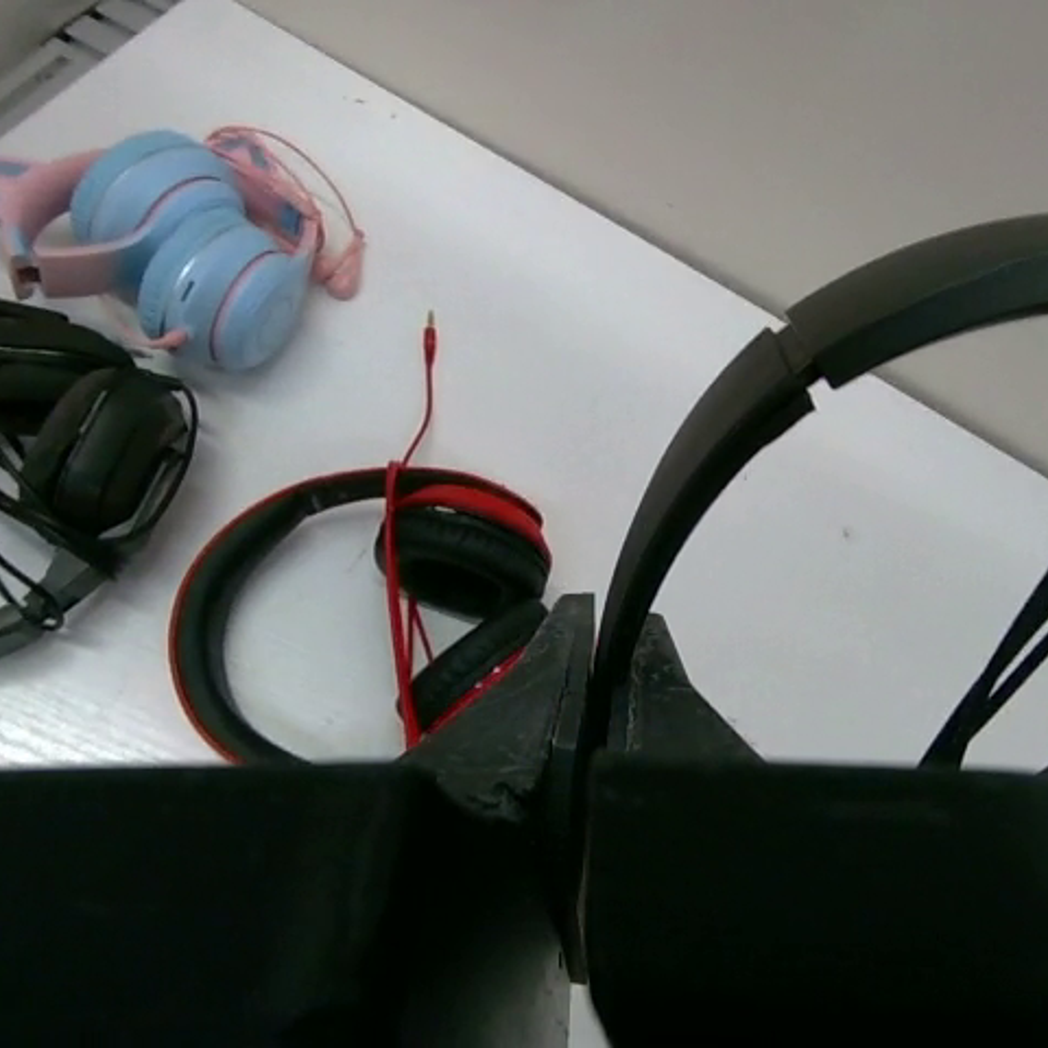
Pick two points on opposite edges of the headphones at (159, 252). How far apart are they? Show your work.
True span ≈ 19.1 cm
Endpoints: (9, 261), (360, 242)
Apparent span = √((360 − 9)² + (261 − 242)²) = 352 px
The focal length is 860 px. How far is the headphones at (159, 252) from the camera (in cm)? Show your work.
Depth = focal length × true span ÷ apparent span = 860 × 19.1 ÷ 352 = 46.7 cm
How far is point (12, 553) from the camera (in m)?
0.40
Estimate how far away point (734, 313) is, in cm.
63.5
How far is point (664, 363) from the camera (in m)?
0.59
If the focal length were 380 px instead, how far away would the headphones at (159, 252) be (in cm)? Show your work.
Depth = focal length × true span ÷ apparent span = 380 × 19.1 ÷ 352 = 20.6 cm
